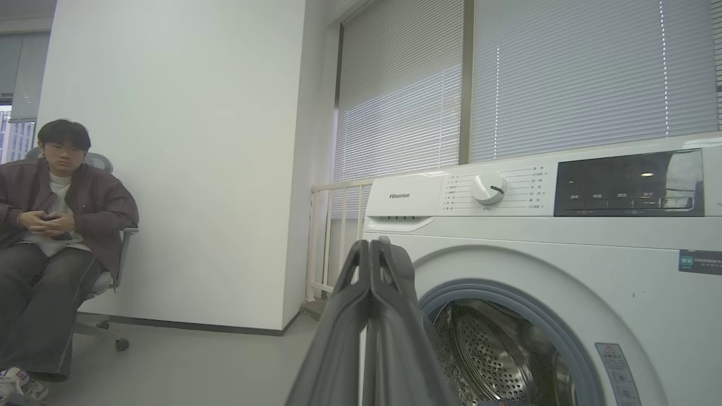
**How far apart, point to point, are point 307,24 and point 104,68?
A) 201 cm B) 352 cm C) 66 cm D) 115 cm**
D

**depth check: point 470,209 vs point 667,105, which is farther
A) point 470,209 B) point 667,105**
B

**So how far away from us is point 307,24 in this picture?
A) 87 cm B) 158 cm**
B

**Where along the depth axis is point 104,68, counting from the camera?
A) 96 cm B) 63 cm C) 145 cm D) 42 cm**
C

**Is the distance from the camera to point 318,199 greater than the distance to point 581,52?
A) No B) Yes**
B

**Tell me the distance from the camera to point 555,128.
A) 100 cm B) 413 cm C) 203 cm D) 49 cm**
A

**how far point 555,128 from point 318,199
A) 126 cm B) 206 cm**
A

